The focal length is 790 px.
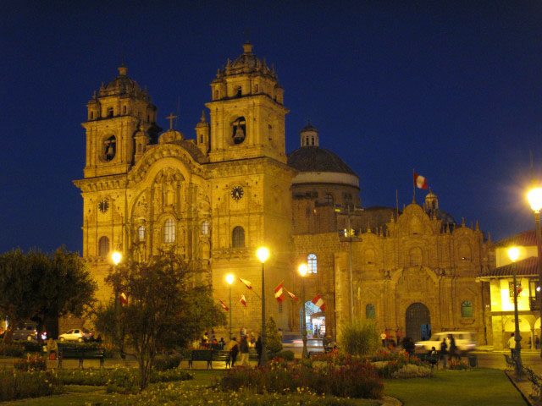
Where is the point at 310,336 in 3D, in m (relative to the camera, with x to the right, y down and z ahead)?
(2.96, 10.02, 59.59)

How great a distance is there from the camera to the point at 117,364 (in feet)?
103

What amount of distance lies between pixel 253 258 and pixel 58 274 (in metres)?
14.0

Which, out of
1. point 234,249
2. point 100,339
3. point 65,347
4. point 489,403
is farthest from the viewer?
point 234,249

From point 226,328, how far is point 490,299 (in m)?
17.6

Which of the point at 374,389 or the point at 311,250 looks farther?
the point at 311,250

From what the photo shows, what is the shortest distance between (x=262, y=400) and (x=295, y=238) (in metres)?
40.3

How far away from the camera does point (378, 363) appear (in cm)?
2781

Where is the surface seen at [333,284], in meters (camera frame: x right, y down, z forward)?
(4.49, 5.90, 57.25)

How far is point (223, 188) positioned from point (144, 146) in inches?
346

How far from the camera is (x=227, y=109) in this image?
188 feet

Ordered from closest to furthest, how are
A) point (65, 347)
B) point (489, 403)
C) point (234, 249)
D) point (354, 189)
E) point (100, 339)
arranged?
1. point (489, 403)
2. point (65, 347)
3. point (100, 339)
4. point (234, 249)
5. point (354, 189)

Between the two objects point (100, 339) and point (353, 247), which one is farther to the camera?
point (353, 247)

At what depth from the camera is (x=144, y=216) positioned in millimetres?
59938

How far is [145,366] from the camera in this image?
22297mm

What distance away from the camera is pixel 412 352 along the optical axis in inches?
1378

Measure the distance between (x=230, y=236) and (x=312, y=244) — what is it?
632cm

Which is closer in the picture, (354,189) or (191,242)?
(191,242)

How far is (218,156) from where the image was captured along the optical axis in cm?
5716

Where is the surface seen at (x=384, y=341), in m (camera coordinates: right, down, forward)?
(6.38, 7.81, 44.72)

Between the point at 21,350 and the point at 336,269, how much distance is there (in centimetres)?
2563

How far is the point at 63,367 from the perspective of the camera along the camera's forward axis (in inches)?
1220

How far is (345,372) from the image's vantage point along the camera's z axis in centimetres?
2116
